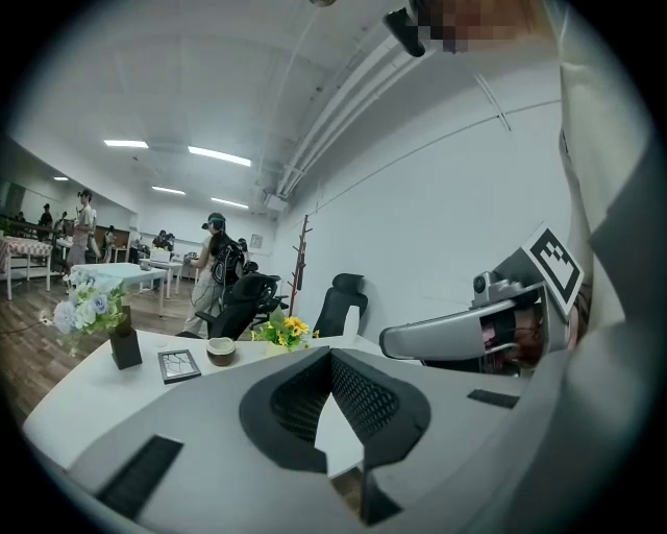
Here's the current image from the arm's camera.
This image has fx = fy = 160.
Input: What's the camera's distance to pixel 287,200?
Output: It's roughly 4.56 m from the lens.
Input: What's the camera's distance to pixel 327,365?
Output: It's roughly 0.10 m from the lens.
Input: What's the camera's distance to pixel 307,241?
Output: It's roughly 2.70 m from the lens.
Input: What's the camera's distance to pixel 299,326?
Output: It's roughly 0.56 m from the lens.
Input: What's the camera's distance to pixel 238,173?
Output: It's roughly 3.76 m from the lens.
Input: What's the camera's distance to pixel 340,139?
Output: It's roughly 2.25 m from the lens.
